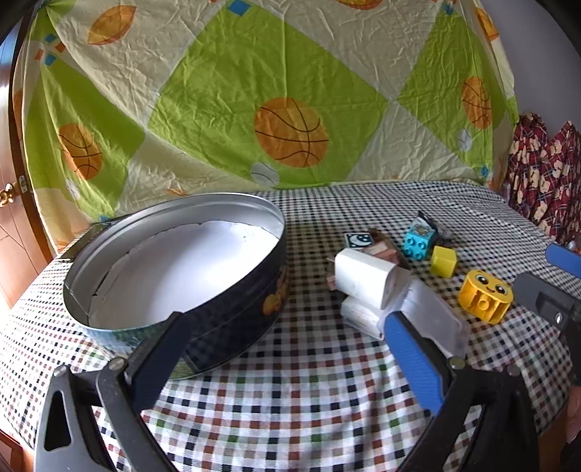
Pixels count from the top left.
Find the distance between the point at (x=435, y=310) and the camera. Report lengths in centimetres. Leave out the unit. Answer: 15.1
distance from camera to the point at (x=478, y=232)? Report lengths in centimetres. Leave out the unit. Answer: 32.1
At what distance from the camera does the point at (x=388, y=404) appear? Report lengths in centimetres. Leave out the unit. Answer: 12.2
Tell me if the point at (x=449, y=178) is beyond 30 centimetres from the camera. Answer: yep
